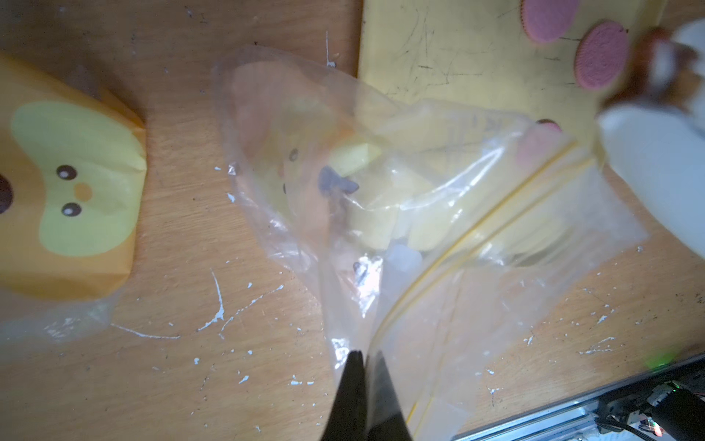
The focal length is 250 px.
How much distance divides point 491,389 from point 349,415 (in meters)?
0.335

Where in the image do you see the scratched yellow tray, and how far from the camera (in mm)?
[439, 50], 173 mm

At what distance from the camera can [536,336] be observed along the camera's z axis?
0.296m

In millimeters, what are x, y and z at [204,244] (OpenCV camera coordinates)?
(-119, 16, 190)

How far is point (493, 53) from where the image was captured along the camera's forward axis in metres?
0.180

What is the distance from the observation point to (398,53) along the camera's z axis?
0.169 m

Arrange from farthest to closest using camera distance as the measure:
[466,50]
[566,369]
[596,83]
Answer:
1. [566,369]
2. [596,83]
3. [466,50]

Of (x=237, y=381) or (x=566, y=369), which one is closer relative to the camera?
(x=237, y=381)

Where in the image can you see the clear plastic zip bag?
(457, 236)

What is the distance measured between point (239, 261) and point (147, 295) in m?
0.075

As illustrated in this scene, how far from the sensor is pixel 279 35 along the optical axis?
157 millimetres

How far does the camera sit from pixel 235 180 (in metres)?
0.180

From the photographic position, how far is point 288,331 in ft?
0.751

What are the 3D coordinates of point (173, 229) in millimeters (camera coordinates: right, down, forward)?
(-137, 5, 182)

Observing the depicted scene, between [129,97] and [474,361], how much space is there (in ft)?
1.260

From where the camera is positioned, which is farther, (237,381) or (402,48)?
(237,381)

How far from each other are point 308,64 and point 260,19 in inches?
1.39

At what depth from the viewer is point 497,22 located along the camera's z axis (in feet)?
0.572

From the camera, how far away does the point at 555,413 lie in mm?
353
